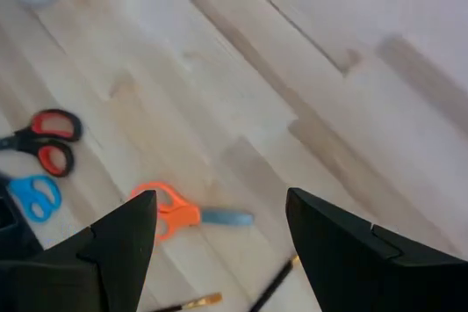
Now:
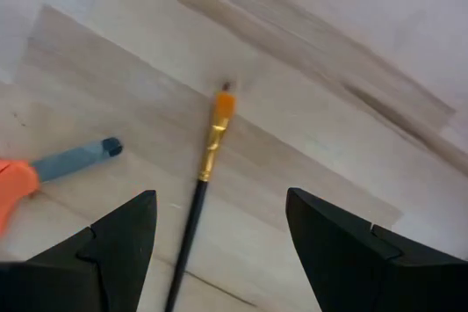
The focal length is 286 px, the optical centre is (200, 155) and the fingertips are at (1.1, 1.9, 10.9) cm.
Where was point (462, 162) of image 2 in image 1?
out of view
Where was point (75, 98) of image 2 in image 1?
[237, 185]
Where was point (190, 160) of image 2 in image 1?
[290, 247]
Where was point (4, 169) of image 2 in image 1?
[185, 206]
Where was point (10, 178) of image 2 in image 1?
[186, 212]
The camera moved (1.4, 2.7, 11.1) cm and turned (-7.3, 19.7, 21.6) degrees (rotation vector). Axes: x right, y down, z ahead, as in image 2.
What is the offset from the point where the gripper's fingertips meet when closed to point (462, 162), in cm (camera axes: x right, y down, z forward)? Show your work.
In image 1: out of view, so can't triangulate
Estimated depth ≈ 16.3 cm
Right of the camera ≈ 15.2 cm
Down from the camera ≈ 0.4 cm
From the fingertips = (right, down, depth) - fingertips = (15.2, 0.4, 16.3) - (1.1, 1.9, 10.9) = (14.1, -1.5, 5.4) cm
Between the fingers? no
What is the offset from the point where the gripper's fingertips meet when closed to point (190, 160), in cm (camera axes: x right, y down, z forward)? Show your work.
In image 1: (290, 247)
Lens distortion: small
With the camera's turn undone = (290, 247) rotated by (7.3, -19.7, -21.6) degrees = (208, 186)
Parallax in y = 186 - 160 = 26 px
Pixels from centre = 186 - 155 = 31 px
Depth = (focal length · move down - pixels from centre · move ahead) / parallax = (286 · 2.7 - 31 · 11.1) / 26 = (772.2 - 344.1) / 26 = 428.1 / 26 = 16.5 cm
Right of the camera = (x - centre x) · depth / focal length = (190 - 200) · 16.5 / 286 = -0.6 cm
Down from the camera = (y - centre y) · depth / focal length = (160 - 155) · 16.5 / 286 = 0.3 cm
From the fingertips = (right, down, depth) - fingertips = (-0.6, 0.3, 16.5) - (1.1, 1.9, 10.9) = (-1.7, -1.6, 5.6) cm
Between the fingers? no
